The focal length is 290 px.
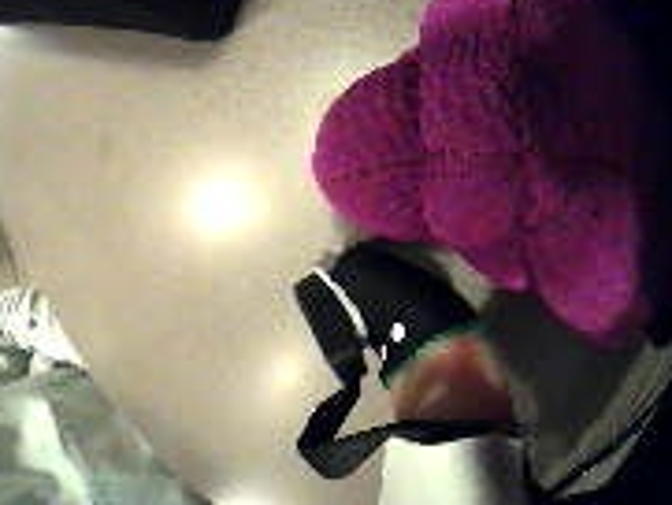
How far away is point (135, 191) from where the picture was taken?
100 mm

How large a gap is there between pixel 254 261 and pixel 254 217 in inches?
0.65

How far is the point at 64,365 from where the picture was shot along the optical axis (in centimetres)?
29.0

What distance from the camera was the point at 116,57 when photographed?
80 millimetres

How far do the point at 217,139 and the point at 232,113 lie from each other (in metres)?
0.011

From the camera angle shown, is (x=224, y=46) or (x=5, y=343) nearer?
(x=224, y=46)

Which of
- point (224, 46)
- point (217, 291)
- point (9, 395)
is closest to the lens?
point (224, 46)

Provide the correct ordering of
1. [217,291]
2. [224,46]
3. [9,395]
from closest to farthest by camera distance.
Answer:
[224,46], [217,291], [9,395]

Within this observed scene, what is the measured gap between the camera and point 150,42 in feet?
0.255

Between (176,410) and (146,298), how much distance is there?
7.6 centimetres

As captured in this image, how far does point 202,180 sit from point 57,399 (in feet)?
1.363

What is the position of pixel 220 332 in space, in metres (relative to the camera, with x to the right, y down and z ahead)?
(-0.046, 0.035, 0.114)

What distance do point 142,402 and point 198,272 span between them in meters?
0.122

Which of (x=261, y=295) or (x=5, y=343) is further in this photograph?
(x=5, y=343)

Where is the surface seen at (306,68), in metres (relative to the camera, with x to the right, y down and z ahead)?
(-0.005, -0.055, 0.078)

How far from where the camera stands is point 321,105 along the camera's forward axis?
0.082m

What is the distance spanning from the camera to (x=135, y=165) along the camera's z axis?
9.6cm

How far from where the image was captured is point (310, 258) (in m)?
0.097

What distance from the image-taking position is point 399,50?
74 mm

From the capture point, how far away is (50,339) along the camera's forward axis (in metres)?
0.267

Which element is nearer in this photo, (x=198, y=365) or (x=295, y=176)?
(x=295, y=176)

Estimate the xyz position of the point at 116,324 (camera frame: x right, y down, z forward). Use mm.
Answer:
(-120, 47, 130)

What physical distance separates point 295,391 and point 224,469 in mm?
96
